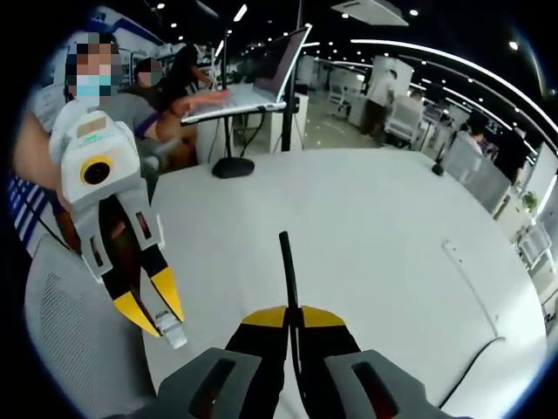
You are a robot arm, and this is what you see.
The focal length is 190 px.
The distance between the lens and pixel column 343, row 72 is 357 cm.
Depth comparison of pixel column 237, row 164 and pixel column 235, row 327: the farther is pixel column 237, row 164.
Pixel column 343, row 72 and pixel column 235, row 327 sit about 541 cm from each other.
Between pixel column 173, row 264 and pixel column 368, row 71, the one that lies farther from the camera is pixel column 368, row 71.
